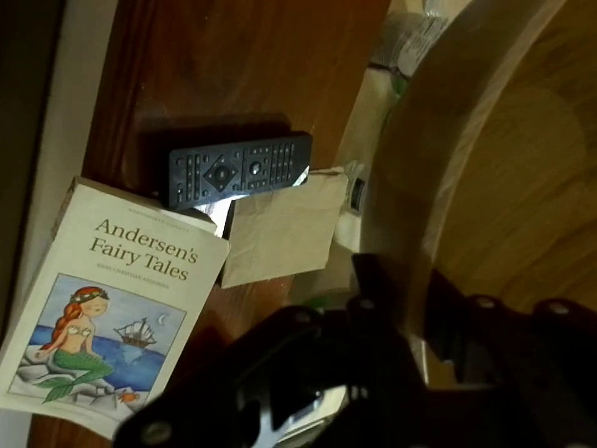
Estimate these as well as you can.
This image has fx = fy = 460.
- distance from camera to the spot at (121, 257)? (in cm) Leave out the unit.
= 37.2
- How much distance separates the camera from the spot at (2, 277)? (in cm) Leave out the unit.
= 71.1
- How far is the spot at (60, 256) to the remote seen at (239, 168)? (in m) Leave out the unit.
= 0.163
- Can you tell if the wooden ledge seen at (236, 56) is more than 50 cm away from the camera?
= No.
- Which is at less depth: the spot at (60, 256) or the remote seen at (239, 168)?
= spot at (60, 256)
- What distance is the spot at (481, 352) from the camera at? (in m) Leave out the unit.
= 0.099
